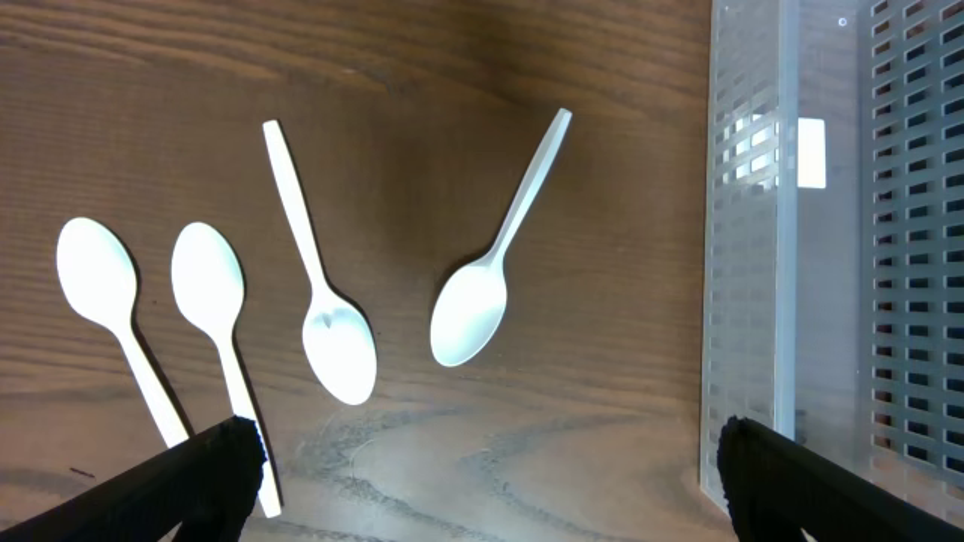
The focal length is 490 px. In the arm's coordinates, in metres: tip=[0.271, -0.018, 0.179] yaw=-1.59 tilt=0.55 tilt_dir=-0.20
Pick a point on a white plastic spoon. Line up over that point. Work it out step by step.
White plastic spoon: pixel (95, 265)
Spot straight below the gripper: (448, 357)
Gap right in the picture ≈ -0.197 m
Gap up in the picture ≈ 0.050 m
Picture right, in the arm's axes = (cos(yaw), sin(yaw)) = (cos(-1.59), sin(-1.59)) = (-0.019, -1.000)
Picture up, in the arm's axes = (-sin(yaw), cos(yaw)) = (1.000, -0.019)
Move = gap right * picture right + gap up * picture up = -0.197 * (-0.019, -1.000) + 0.050 * (1.000, -0.019) = (0.054, 0.196) m
Goal = tip + move = (0.271, -0.018) + (0.054, 0.196) = (0.325, 0.178) m
Distance to move = sqrt(0.054^2 + 0.196^2) = 0.203 m
Already lined up (within 0.02 m)? 0.203 >= 0.02, so no
